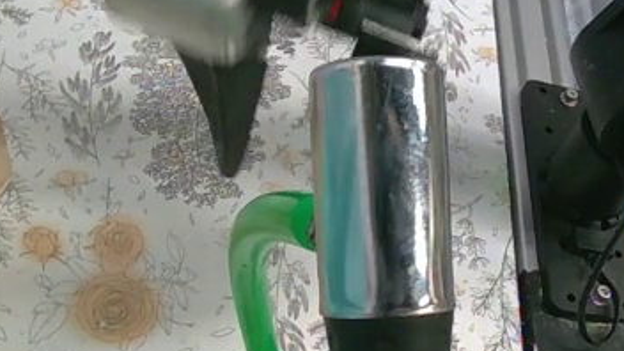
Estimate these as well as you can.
grip width for the chrome cylinder at (378, 128):
2.0 centimetres
depth at the chrome cylinder at (378, 128):
10.8 centimetres
the chrome cylinder at (378, 128) longest visible dimension:
3.7 centimetres
